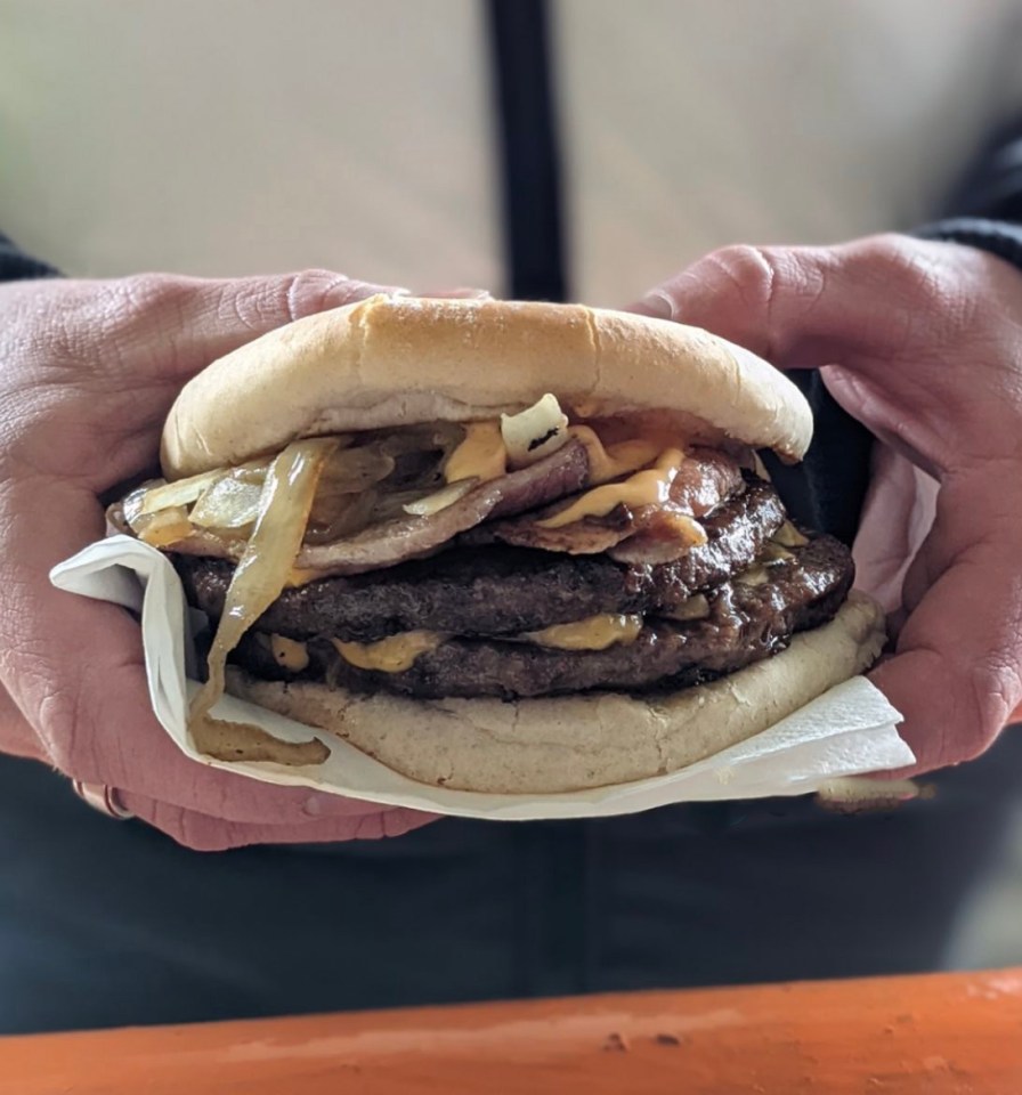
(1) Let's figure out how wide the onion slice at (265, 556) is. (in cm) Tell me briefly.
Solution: I'd say 0.9 centimeters.
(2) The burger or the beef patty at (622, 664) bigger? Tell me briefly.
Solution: The burger is bigger.
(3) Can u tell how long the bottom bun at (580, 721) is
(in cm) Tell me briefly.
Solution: around 11.5 centimeters
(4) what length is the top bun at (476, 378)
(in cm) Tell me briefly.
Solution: It comes to about 10.5 centimeters.
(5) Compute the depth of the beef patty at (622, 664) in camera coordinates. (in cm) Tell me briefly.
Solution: It's roughly 27.4 centimeters from the lens.
